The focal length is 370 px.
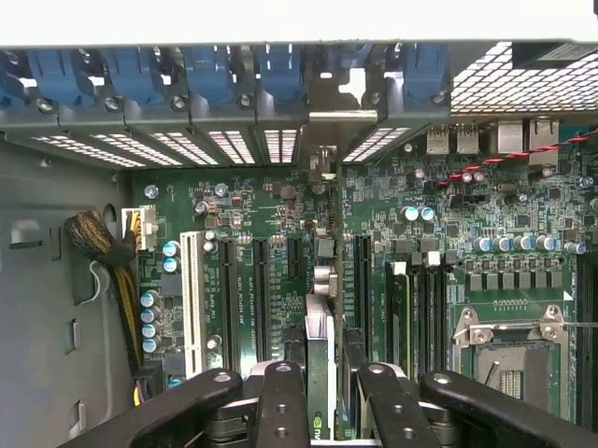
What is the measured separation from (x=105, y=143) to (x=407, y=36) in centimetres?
11.6

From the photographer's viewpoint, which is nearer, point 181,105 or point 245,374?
point 181,105

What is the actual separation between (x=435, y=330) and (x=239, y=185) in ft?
0.494

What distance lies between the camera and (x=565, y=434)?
0.249ft

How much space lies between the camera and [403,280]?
0.656ft

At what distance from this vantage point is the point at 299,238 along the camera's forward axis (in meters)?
0.216

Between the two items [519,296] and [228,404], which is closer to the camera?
[228,404]

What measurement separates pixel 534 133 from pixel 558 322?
123mm

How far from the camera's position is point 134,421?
3.13 inches

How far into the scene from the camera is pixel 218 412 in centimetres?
9.3

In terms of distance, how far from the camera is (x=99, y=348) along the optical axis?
0.188 m

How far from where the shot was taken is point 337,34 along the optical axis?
7.3cm

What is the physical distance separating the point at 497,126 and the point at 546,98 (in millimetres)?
34

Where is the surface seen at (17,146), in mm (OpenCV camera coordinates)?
(-102, -30, 133)

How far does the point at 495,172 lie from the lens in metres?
0.227

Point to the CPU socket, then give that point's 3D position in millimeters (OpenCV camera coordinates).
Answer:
(505, 345), at (131, 74, 231)

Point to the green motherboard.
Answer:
(262, 201)

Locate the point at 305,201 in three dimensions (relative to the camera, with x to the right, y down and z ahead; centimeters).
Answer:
(0.4, -1.7, 22.4)

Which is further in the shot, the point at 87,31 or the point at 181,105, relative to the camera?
the point at 181,105

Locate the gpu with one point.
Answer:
(320, 326)
